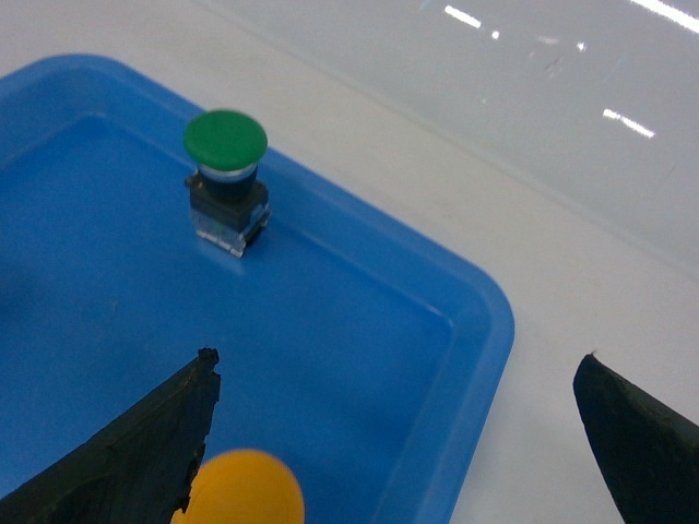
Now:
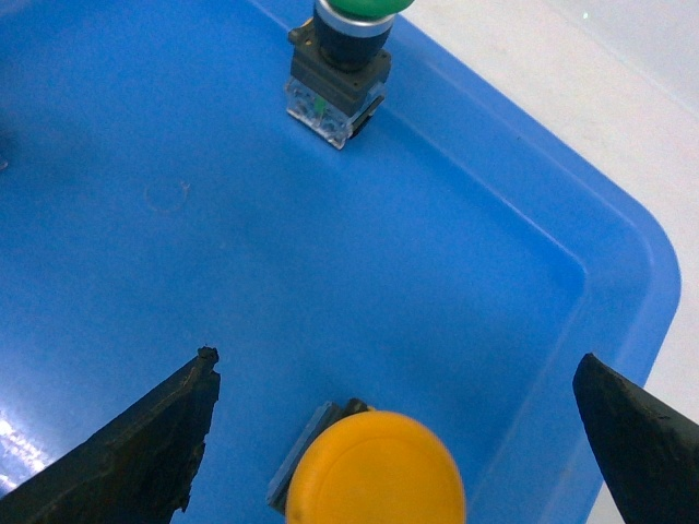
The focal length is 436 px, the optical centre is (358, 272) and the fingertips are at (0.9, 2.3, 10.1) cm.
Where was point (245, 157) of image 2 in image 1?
[162, 273]
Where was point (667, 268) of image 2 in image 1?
[501, 312]
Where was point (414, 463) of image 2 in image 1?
[264, 484]
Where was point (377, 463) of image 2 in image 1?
[235, 487]
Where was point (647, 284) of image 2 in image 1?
[488, 327]
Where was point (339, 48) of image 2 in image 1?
[219, 189]
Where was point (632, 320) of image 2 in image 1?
[479, 357]
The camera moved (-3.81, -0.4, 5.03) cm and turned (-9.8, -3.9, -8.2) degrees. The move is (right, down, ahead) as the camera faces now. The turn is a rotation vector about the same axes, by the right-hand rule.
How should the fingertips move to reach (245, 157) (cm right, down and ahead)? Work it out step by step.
Match in image 1: (162, 273)
Lens distortion: small
Without the rotation = (162, 273) rotated by (9.8, 3.9, 8.2) degrees = (200, 173)
Parallax in x = 200 - 245 = -45 px
Pixels from centre = 200 - 358 = -158 px
Depth = (focal length * move right - pixels from centre * move ahead) / parallax = (436 * (-3.81) - (-158) * 5.03) / (-45) = (-1661.16 - (-794.74)) / (-45) = -866.42 / (-45) = 19.3 cm
Right of the camera = (x - centre x) * depth / focal length = (245 - 358) * 19.3 / 436 = -5.0 cm
Down from the camera = (y - centre y) * depth / focal length = (157 - 272) * 19.3 / 436 = -5.1 cm
From the fingertips = (right, down, depth) - fingertips = (-5.0, -5.1, 19.3) - (0.9, 2.3, 10.1) = (-5.9, -7.4, 9.2) cm
If I closed now, would that point be between the fingertips? no
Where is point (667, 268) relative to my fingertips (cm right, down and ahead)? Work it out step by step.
Match in image 1: (501, 312)
Lens distortion: small
Without the rotation = (501, 312) rotated by (9.8, 3.9, 8.2) degrees = (532, 260)
Parallax in x = 532 - 667 = -135 px
Pixels from centre = 532 - 358 = 174 px
Depth = (focal length * move right - pixels from centre * move ahead) / parallax = (436 * (-3.81) - 174 * 5.03) / (-135) = (-1661.16 - 875.22) / (-135) = -2536.38 / (-135) = 18.8 cm
Right of the camera: about 13.5 cm
Down from the camera: about -0.2 cm
From the fingertips = (right, down, depth) - fingertips = (13.5, -0.2, 18.8) - (0.9, 2.3, 10.1) = (12.6, -2.5, 8.7) cm
If I closed now, would that point be between the fingertips? no
